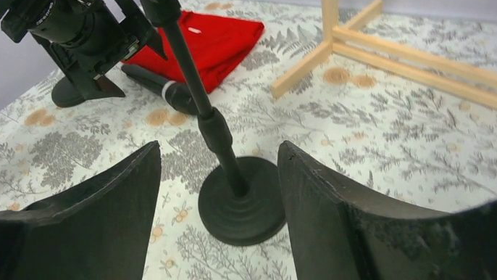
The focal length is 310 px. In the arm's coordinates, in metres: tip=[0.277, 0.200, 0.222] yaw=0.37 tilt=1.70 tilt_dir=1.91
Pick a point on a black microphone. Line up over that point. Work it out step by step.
Black microphone: pixel (173, 91)
Going straight down, the gripper lands: below the image
Gap right in the image: about -0.123 m
Gap up in the image: about 0.278 m
Image right, in the arm's axes = (cos(yaw), sin(yaw)) = (cos(0.37), sin(0.37)) = (0.932, 0.362)
Image up, in the arm's axes = (-sin(yaw), cos(yaw)) = (-0.362, 0.932)
Move = gap right * image right + gap up * image up = -0.123 * (0.932, 0.362) + 0.278 * (-0.362, 0.932) = (-0.215, 0.215) m
Goal = tip + move = (0.277, 0.200) + (-0.215, 0.215) = (0.062, 0.415) m
Distance to move = sqrt((-0.215)^2 + 0.215^2) = 0.304 m
Already lined up (within 0.02 m)? 0.304 >= 0.02, so no
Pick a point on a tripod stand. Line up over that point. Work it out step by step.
Tripod stand: pixel (241, 212)
Going straight down, the gripper lands: below the image
Gap right in the image: about -0.031 m
Gap up in the image: about 0.077 m
Image right, in the arm's axes = (cos(yaw), sin(yaw)) = (cos(0.37), sin(0.37)) = (0.932, 0.362)
Image up, in the arm's axes = (-sin(yaw), cos(yaw)) = (-0.362, 0.932)
Move = gap right * image right + gap up * image up = -0.031 * (0.932, 0.362) + 0.077 * (-0.362, 0.932) = (-0.057, 0.061) m
Goal = tip + move = (0.277, 0.200) + (-0.057, 0.061) = (0.220, 0.261) m
Distance to move = sqrt((-0.057)^2 + 0.061^2) = 0.083 m
Already lined up (within 0.02 m)? 0.083 >= 0.02, so no
